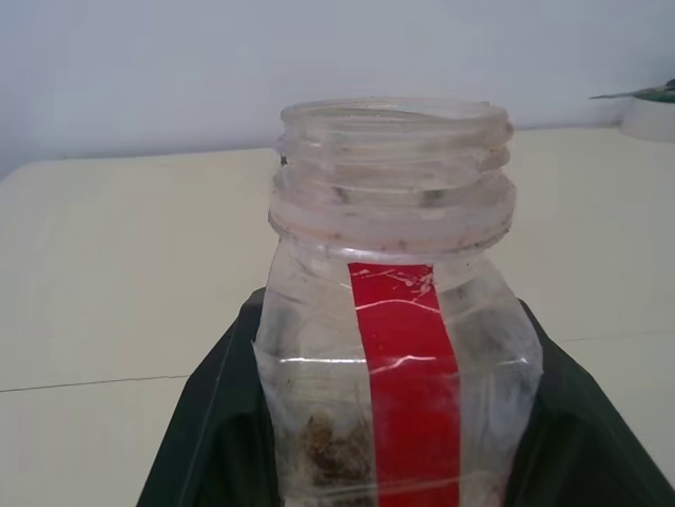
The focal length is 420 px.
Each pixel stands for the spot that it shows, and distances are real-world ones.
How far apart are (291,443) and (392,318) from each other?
0.024 meters

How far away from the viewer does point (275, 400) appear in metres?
0.062

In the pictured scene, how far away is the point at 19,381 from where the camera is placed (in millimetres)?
237

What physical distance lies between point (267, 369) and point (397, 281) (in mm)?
25

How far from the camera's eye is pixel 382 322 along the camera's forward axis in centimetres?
6.4

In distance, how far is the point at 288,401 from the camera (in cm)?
6.2

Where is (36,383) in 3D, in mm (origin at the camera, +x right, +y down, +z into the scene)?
(-170, 72, 235)

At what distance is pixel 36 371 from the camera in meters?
0.243

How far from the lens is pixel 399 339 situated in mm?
62

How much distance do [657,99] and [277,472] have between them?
647 mm

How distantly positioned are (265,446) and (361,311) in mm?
25

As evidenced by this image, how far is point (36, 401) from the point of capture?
0.224 m

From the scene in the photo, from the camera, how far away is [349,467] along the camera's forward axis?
0.062 meters

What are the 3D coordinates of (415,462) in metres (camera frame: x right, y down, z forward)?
(0.012, 0.030, 0.062)

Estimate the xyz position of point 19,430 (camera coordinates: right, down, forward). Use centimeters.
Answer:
(-16.0, 8.8, 20.9)

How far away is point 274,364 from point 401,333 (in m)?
0.019

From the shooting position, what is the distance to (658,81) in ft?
1.823
